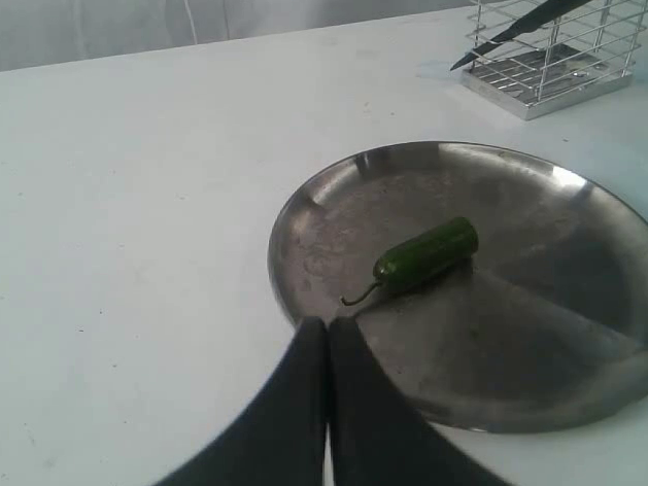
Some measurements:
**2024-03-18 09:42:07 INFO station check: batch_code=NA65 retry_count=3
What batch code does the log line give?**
NA65

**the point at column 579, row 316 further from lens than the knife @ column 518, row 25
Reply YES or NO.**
NO

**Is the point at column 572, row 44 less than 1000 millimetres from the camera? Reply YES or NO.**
YES

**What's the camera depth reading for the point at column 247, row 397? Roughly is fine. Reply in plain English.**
262 millimetres.

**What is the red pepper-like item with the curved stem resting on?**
It's green, and it's on a metal plate.

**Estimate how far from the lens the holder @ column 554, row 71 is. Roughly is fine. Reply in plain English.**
Roughly 571 millimetres.

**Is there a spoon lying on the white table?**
No, there's no spoon there.

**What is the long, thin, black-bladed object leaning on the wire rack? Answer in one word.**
Knife

